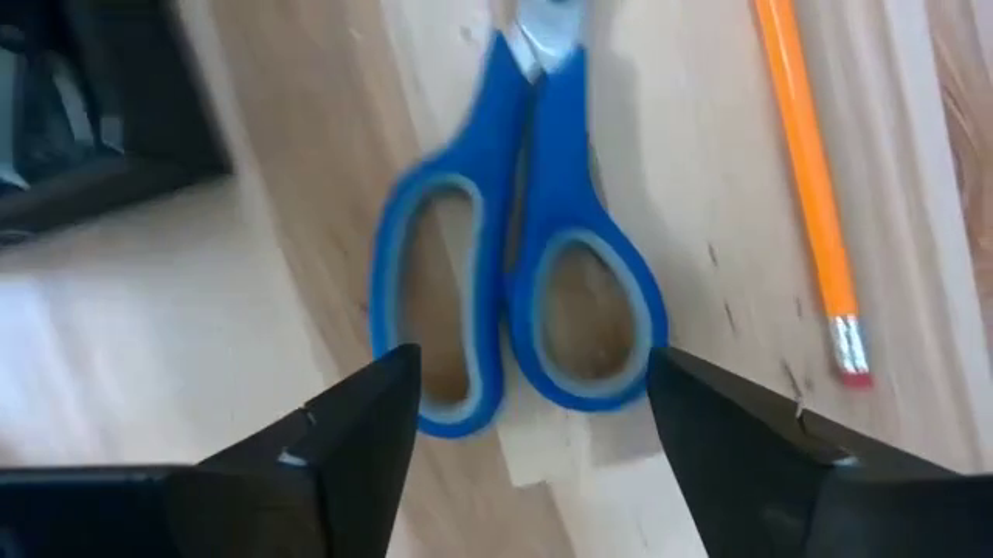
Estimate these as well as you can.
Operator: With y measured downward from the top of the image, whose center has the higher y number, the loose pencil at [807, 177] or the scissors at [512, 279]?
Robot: the scissors
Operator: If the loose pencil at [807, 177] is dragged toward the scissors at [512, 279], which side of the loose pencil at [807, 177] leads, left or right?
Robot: left
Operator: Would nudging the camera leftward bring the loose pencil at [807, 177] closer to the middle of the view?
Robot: no
